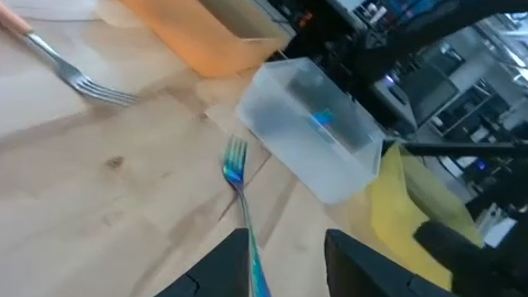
Cropping steadily from the right border, which object starts losing pixels first: the blue fork located at [234, 157] or the orange-handled fork located at [1, 16]?
Answer: The blue fork
If the gripper were directly over the orange-handled fork located at [1, 16] but should be over the blue fork located at [234, 157], which way should it shift to correct the error, right or left?
Answer: Right
